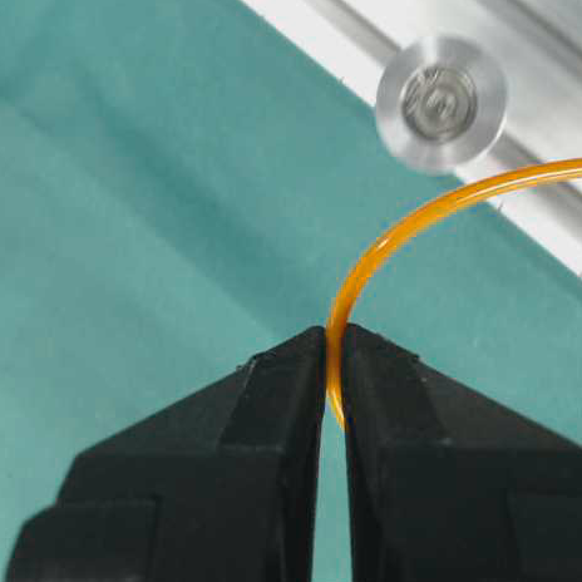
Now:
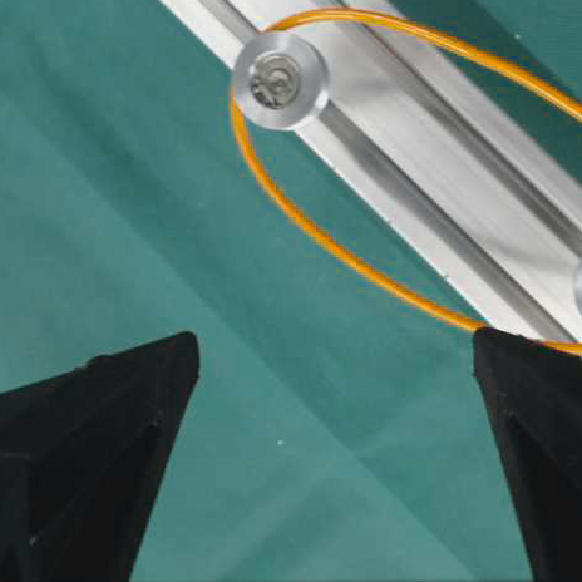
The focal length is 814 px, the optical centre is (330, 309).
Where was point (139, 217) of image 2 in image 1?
[235, 280]
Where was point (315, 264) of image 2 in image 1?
[468, 325]
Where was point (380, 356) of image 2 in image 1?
[562, 436]
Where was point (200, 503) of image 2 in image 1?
out of view
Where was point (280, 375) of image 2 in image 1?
hidden
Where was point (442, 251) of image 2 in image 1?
out of view
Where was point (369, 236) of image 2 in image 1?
[538, 286]
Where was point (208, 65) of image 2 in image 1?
[310, 83]
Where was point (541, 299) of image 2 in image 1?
out of view
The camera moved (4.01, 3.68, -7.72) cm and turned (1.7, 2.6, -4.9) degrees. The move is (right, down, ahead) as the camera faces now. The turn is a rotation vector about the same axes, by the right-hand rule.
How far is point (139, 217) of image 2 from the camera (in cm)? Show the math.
Match in image 1: (235, 280)
Lens distortion: small
Without the rotation = (235, 280) rotated by (-1.7, -2.6, 4.9) degrees = (199, 294)
Shift in y = 294 - 217 = 77 px
Pixels from centre = 294 - 309 = -15 px
Depth = (focal length × move down - pixels from centre × move ahead) / shift = (814 × 3.68 - (-15) × (-7.72)) / 77 = (2995.52 - 115.8) / 77 = 2879.72 / 77 = 37.4 cm
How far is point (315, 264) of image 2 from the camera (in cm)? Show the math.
Match in image 1: (468, 325)
Lens distortion: small
Without the rotation = (468, 325) rotated by (-1.7, -2.6, 4.9) degrees = (428, 359)
Shift in x = 428 - 315 = 113 px
Pixels from centre = 428 - 330 = 98 px
Depth = (focal length × move right - pixels from centre × move ahead) / shift = (814 × 4.01 - 98 × (-7.72)) / 113 = (3264.14 - (-756.56)) / 113 = 4020.7 / 113 = 35.6 cm
